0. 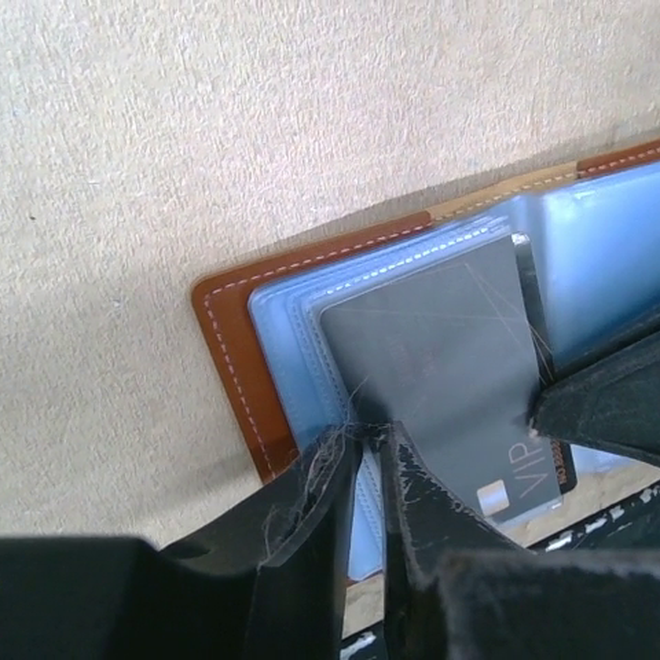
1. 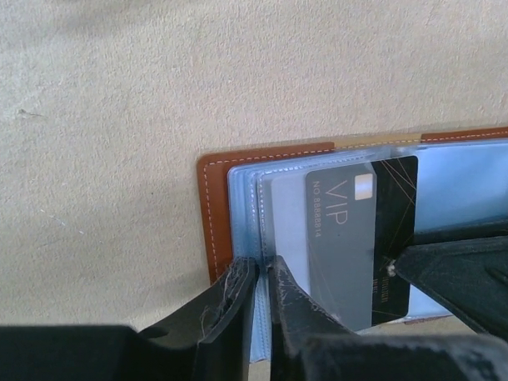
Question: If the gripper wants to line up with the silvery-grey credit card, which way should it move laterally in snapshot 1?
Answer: Right

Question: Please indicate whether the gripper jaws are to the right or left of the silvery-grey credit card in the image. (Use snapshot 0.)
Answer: Left

